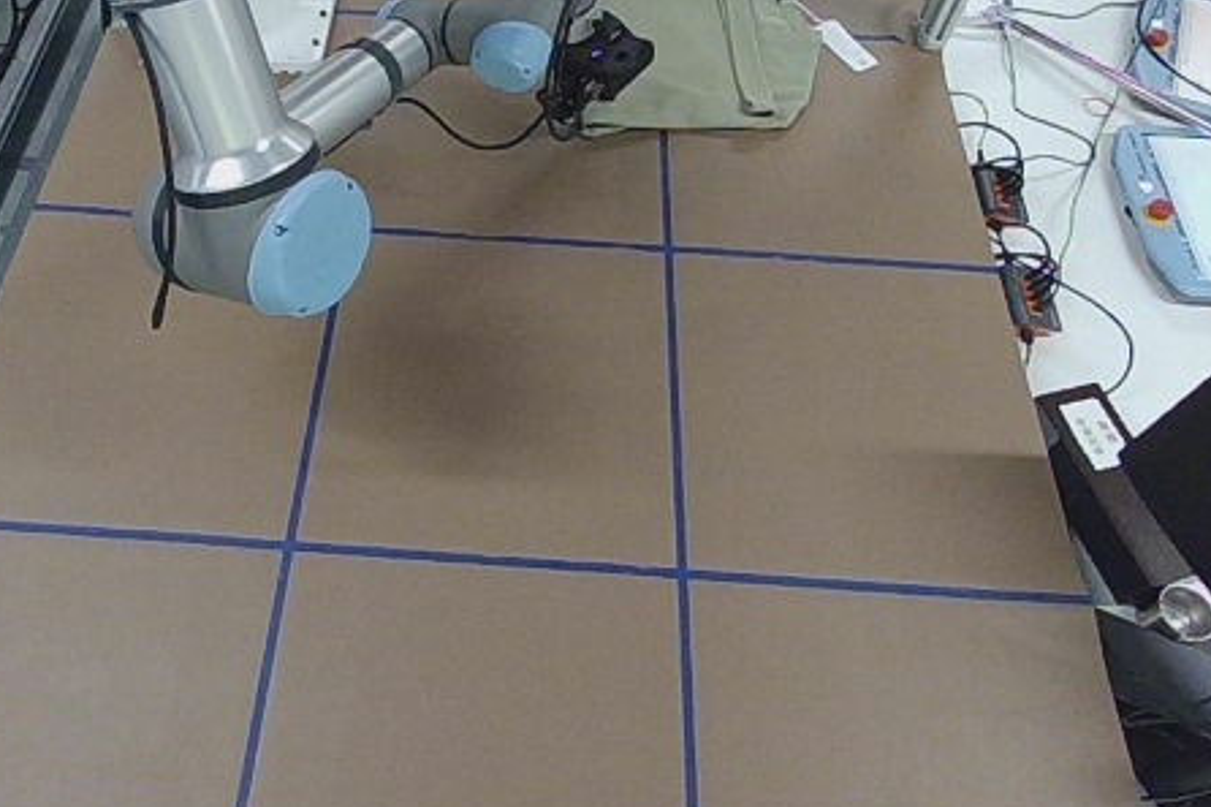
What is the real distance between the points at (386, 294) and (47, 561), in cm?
45.6
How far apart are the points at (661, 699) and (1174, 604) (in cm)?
58.6
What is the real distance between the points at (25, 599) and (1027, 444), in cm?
105.5
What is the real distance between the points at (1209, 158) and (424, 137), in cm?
111.3
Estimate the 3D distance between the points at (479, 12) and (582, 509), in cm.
53.0
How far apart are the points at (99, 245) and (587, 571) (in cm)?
70.3
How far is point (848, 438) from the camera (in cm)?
109.2
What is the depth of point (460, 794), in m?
0.892
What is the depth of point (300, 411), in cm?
111.0
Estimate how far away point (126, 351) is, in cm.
115.1
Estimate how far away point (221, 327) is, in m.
1.164
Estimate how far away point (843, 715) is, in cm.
93.0
